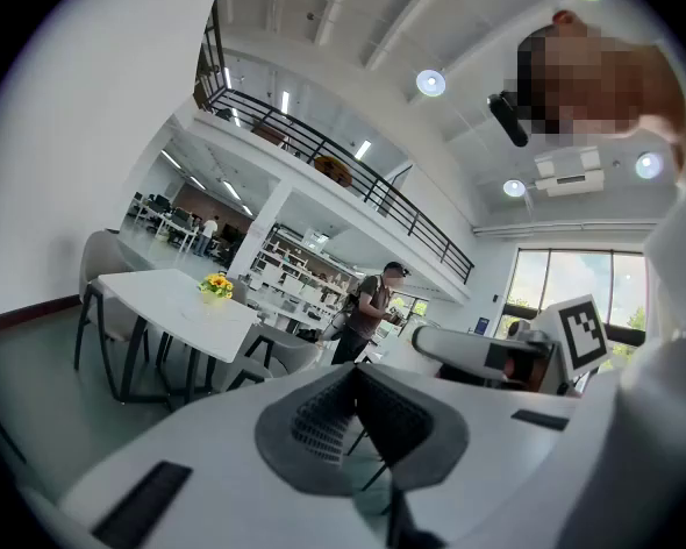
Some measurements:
The surface at (x=341, y=140) is how far from the camera? ~537 cm.
I'd like to know the distance between the surface at (x=421, y=309) and the surface at (x=326, y=170). ~522 cm.
Give me the depth of the surface at (x=430, y=170). ~386 cm.
